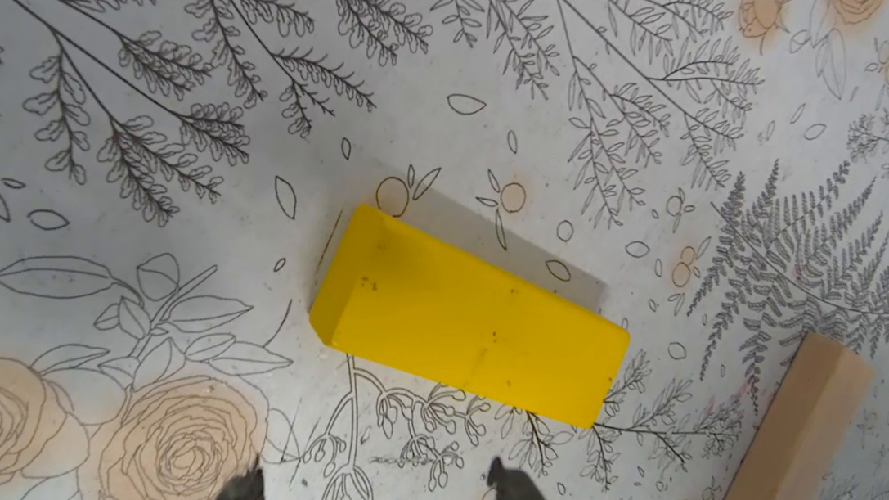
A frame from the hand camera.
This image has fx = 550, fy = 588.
What gripper opening do I need for the yellow block near (417,308)?
29 mm
The yellow block near (417,308) or the long tan wooden block near (798,440), which one's closer?
Options: the long tan wooden block | the yellow block
the yellow block
